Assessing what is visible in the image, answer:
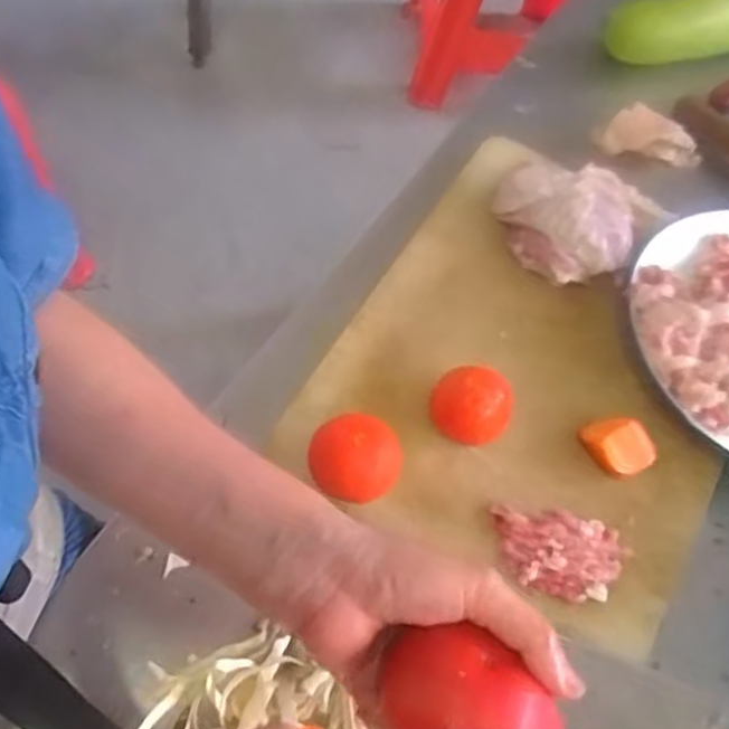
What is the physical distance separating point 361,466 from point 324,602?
199 millimetres

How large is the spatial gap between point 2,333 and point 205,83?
1.64 m

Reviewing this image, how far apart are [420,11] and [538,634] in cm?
176.5

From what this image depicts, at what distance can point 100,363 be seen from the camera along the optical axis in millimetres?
396

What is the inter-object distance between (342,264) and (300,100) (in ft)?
1.28

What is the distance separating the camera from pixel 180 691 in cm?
52.3

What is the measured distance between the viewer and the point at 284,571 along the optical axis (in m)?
0.37

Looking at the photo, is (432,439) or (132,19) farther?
(132,19)

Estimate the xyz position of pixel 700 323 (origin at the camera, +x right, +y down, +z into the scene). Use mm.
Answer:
(253, -32, 641)

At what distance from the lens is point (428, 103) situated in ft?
5.68

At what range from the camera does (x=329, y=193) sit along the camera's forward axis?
1.79 metres

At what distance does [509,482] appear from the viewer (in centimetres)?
61.4

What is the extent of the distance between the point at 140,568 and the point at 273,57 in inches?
59.43

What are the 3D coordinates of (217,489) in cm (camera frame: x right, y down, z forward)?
(-6.9, 5.8, 37.2)

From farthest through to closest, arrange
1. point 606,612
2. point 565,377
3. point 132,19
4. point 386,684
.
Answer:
point 132,19
point 565,377
point 606,612
point 386,684

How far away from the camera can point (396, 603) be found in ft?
1.22

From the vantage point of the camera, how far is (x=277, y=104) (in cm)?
181.7

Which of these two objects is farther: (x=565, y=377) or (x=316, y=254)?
(x=316, y=254)

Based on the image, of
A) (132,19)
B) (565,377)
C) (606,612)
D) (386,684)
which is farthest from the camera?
(132,19)

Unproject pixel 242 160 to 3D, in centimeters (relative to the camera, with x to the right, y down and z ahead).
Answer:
(-28.3, -47.0, 182.5)

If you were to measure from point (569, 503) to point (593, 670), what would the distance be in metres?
0.12

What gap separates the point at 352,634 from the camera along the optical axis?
37.2cm

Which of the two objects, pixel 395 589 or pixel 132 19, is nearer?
pixel 395 589
